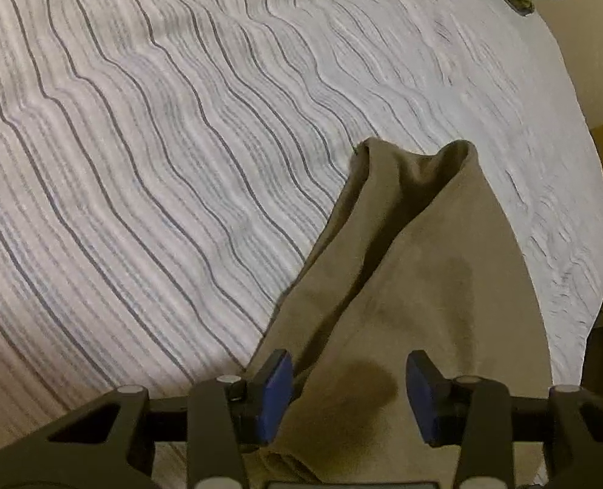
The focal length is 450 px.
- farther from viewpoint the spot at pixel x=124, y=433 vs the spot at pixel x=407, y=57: spot at pixel x=407, y=57
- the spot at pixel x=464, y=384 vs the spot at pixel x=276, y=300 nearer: spot at pixel x=464, y=384
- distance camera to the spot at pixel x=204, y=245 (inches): 8
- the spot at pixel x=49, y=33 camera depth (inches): 6
